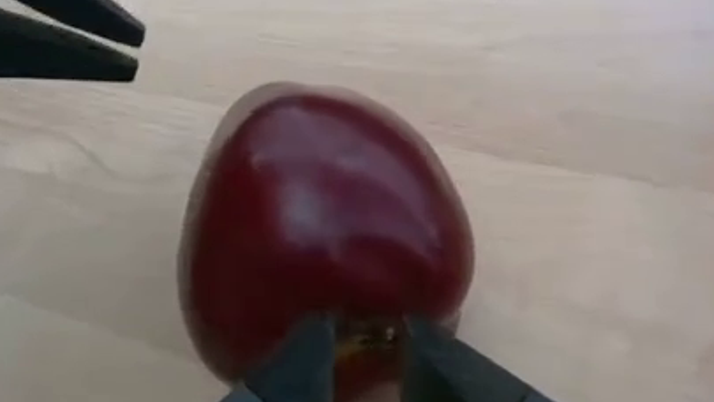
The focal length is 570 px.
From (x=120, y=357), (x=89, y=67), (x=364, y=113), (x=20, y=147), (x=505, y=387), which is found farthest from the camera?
(x=20, y=147)

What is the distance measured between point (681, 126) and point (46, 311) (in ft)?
0.720

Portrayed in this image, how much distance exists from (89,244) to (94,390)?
0.055 meters

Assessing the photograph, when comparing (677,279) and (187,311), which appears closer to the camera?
(187,311)

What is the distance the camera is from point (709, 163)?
18.7cm

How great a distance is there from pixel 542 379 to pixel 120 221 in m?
0.148

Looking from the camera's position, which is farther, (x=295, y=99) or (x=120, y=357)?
(x=120, y=357)

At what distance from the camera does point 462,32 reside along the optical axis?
0.234m

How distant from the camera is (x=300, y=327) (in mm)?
95

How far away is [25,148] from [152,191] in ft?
0.220

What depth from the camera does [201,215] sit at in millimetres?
137

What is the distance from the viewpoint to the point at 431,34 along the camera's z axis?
23.6 centimetres

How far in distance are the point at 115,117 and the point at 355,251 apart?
154 millimetres

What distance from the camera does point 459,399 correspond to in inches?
2.87

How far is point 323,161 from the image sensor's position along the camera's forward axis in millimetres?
131

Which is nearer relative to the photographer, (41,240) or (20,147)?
(41,240)

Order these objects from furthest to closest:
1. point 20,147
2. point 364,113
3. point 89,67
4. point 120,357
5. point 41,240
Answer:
point 20,147 → point 41,240 → point 120,357 → point 364,113 → point 89,67

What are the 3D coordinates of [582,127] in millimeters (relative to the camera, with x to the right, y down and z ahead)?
(76, -24, 201)

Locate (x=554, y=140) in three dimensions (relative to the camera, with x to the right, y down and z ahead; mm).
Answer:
(66, -20, 199)

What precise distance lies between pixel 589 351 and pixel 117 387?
137 millimetres

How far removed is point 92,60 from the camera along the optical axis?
0.117m

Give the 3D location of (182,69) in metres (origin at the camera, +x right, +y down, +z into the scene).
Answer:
(-0.074, -0.056, 0.243)

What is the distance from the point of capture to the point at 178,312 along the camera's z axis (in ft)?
0.583
